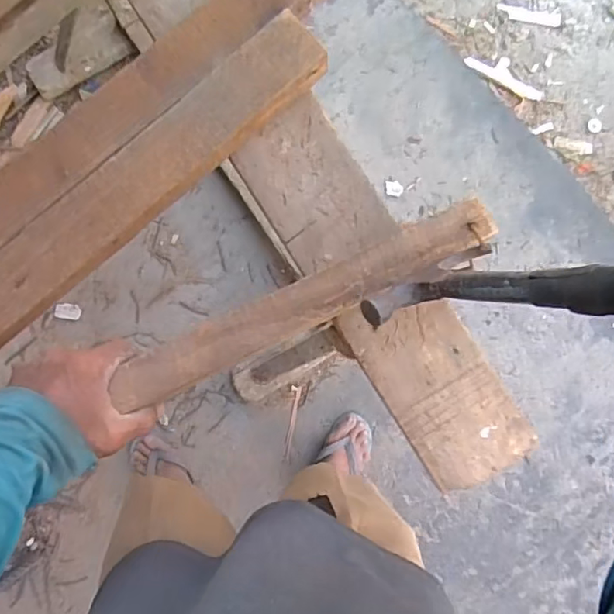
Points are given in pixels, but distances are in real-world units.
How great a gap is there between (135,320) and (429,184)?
0.76 m

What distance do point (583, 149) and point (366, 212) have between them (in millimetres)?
1053

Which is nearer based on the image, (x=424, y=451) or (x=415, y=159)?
(x=424, y=451)

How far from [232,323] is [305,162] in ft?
0.60

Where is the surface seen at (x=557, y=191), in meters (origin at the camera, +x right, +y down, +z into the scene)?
(0.568, -0.263, 1.274)

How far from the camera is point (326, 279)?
47.8 centimetres

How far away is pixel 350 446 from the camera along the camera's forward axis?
4.071 ft

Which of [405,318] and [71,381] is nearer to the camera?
[71,381]

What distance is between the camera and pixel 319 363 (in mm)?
1282

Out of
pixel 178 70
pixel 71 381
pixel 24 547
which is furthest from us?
pixel 24 547

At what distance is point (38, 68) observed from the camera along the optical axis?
132.5 cm

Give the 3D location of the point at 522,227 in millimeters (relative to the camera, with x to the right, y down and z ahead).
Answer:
(498, -183, 1294)

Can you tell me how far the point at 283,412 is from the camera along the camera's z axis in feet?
4.17

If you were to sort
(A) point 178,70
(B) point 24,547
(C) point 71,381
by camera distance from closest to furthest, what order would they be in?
(C) point 71,381
(A) point 178,70
(B) point 24,547

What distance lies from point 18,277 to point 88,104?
0.17m

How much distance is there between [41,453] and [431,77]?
121.7 centimetres

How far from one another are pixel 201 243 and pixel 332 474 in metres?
0.67

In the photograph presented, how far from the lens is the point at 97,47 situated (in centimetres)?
128.2

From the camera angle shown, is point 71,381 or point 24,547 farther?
point 24,547

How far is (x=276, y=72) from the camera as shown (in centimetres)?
50.8

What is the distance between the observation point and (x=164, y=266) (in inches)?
51.00

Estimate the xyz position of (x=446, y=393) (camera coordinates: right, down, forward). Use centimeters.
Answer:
(13.2, 8.2, 53.0)

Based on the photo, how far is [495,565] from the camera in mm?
1269
